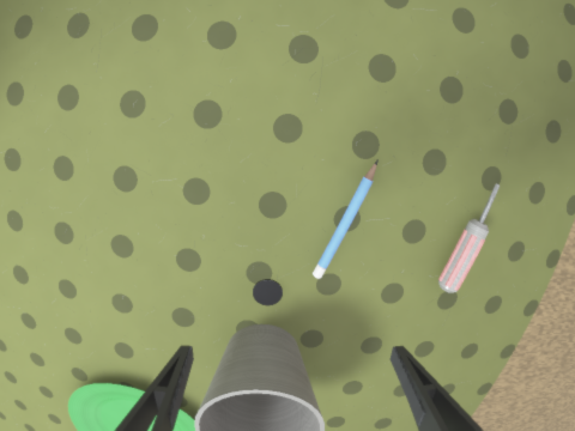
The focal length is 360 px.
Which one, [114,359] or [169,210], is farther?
[114,359]

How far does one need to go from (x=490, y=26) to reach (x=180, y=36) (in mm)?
217

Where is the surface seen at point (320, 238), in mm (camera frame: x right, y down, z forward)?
(23, 16, 250)

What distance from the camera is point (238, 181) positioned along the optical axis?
0.768 ft

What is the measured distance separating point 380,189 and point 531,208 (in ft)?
0.460

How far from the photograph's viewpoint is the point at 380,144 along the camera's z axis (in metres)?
0.229

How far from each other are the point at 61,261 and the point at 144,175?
4.33 inches

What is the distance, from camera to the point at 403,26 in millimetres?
204

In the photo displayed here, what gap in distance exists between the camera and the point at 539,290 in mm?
276

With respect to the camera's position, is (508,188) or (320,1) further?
(508,188)

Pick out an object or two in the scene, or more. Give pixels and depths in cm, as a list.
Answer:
- coin [267, 292]: 26.0 cm
- screwdriver [466, 250]: 23.9 cm
- cup [260, 371]: 20.7 cm
- plate [110, 407]: 30.0 cm
- pen [345, 222]: 23.9 cm

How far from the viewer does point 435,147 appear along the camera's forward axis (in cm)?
23.1

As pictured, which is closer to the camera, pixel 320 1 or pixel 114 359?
pixel 320 1

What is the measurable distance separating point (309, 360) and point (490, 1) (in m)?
0.319

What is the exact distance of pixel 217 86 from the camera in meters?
0.214

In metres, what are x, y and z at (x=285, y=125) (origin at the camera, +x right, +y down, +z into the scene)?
(-0.001, -0.058, 0.223)

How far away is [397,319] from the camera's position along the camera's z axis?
0.275m

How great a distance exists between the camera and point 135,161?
227mm
